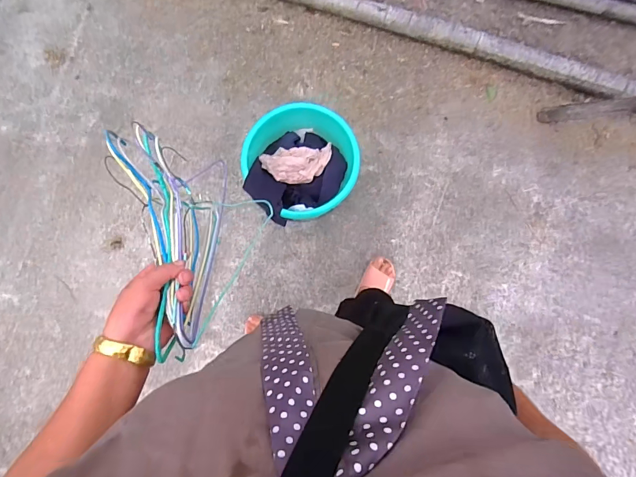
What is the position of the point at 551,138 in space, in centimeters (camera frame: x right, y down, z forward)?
(91.6, -39.3, 156.5)

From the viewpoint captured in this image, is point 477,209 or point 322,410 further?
point 477,209

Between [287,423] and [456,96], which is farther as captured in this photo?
[456,96]

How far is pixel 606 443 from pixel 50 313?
212.7 cm

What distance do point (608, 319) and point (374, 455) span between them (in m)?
1.68

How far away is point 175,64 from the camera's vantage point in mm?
1469

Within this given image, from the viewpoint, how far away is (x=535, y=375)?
1.47 m

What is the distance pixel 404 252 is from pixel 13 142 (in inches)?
60.67

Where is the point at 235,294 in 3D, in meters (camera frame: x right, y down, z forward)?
(-0.310, 0.211, 1.411)

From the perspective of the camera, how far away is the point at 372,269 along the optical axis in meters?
1.38

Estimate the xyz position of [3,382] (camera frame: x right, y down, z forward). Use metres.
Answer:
(-1.192, 0.543, 1.366)

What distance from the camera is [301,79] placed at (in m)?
1.52

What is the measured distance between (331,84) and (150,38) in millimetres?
740

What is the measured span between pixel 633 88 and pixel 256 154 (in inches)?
58.93

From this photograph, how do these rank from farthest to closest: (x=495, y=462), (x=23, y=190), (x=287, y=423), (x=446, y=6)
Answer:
1. (x=446, y=6)
2. (x=23, y=190)
3. (x=287, y=423)
4. (x=495, y=462)

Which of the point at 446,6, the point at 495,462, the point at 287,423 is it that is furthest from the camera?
the point at 446,6

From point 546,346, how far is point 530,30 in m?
1.29

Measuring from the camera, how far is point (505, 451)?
0.701ft

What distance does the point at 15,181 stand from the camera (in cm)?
137.6

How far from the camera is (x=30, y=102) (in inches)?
55.39

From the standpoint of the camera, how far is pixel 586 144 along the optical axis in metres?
1.60

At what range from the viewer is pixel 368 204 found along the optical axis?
1.48m
